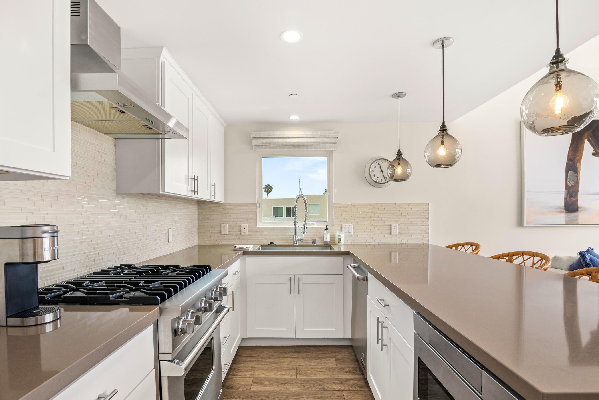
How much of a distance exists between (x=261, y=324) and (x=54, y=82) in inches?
95.6

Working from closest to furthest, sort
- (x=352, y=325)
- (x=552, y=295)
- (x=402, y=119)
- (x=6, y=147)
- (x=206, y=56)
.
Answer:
(x=6, y=147), (x=552, y=295), (x=206, y=56), (x=352, y=325), (x=402, y=119)

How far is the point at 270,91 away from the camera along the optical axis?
9.06 feet

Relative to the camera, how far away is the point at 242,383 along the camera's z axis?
2301mm

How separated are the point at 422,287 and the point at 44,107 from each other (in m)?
1.48

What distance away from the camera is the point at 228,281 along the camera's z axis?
236 centimetres

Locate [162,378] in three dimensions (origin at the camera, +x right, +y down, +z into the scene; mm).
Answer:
(-495, 642, 1174)

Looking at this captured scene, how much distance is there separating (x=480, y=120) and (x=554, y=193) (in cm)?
112

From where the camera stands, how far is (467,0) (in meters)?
1.61

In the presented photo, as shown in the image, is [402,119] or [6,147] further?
[402,119]

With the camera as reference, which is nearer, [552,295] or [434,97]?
[552,295]

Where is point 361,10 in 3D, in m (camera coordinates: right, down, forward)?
(0.30, -0.92, 1.66)

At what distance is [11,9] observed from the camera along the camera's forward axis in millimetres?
895

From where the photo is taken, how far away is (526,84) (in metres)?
3.93

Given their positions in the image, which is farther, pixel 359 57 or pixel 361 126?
pixel 361 126

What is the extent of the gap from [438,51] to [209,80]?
1.56 meters

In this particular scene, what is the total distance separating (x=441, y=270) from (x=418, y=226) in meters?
2.03

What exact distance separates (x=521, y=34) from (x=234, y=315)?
2610mm

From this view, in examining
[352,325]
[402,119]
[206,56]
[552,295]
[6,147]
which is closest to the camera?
[6,147]

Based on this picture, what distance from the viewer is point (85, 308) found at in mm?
1126

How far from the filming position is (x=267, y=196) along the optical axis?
12.6 ft

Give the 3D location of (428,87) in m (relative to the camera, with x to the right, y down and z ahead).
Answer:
(1.02, -0.89, 2.72)

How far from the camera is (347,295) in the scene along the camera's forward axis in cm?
293
